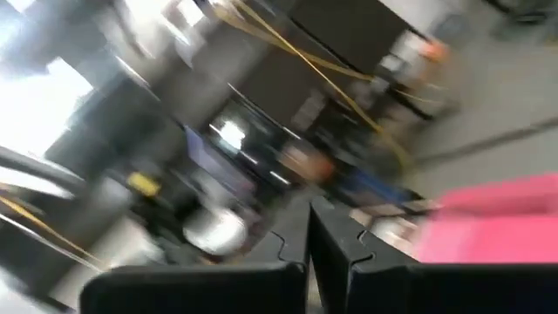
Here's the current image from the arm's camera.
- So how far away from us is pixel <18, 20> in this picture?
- 2394 millimeters
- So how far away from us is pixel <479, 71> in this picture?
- 2926 millimeters
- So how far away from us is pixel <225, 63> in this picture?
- 3287 millimeters
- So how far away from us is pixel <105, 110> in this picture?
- 3038 millimeters
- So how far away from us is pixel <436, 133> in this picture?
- 2886 millimeters
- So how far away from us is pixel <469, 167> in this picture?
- 2076 millimeters
